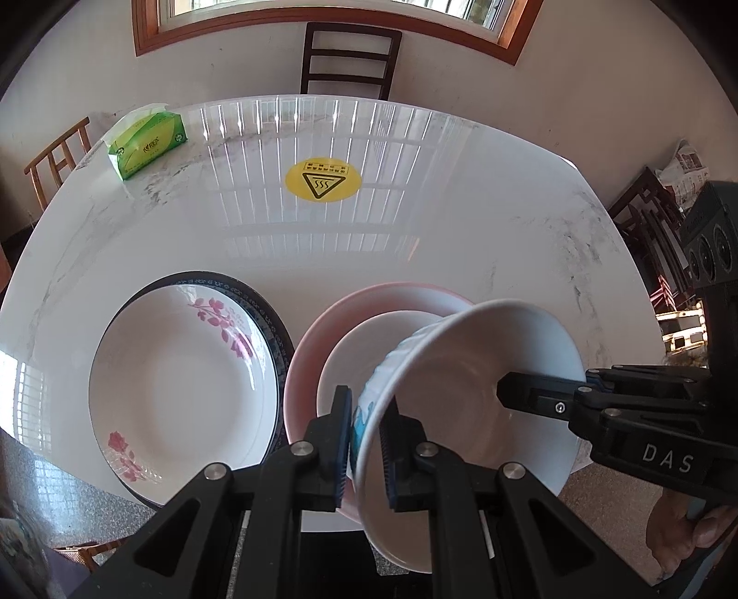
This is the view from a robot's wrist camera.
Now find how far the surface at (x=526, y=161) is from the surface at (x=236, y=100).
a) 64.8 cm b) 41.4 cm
a
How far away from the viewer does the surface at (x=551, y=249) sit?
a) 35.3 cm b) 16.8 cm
a
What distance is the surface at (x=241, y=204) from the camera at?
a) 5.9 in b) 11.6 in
b
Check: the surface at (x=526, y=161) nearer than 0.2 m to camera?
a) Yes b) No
b
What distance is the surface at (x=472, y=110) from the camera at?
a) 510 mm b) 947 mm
b
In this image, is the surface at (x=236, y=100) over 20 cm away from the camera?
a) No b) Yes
b
